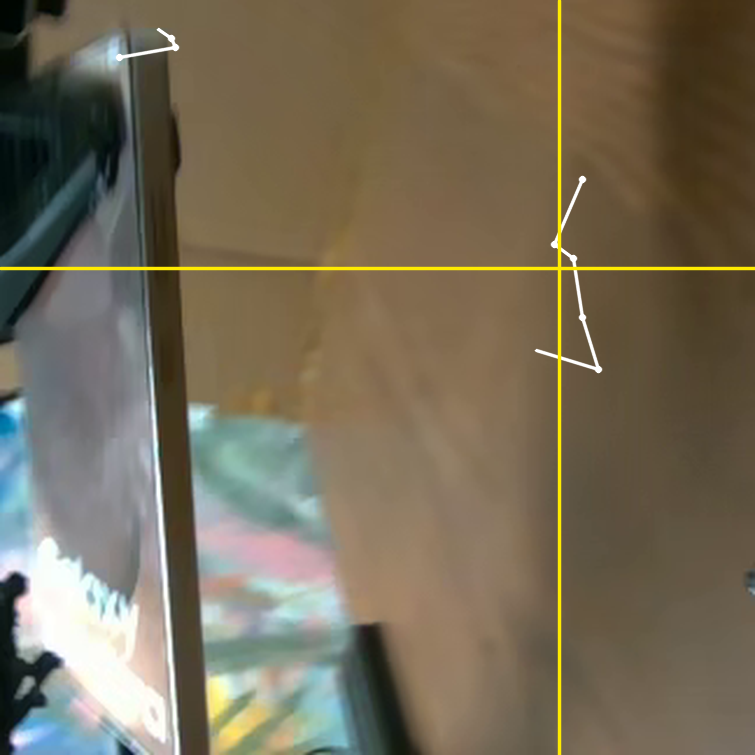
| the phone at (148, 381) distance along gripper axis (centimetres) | 6.1 |
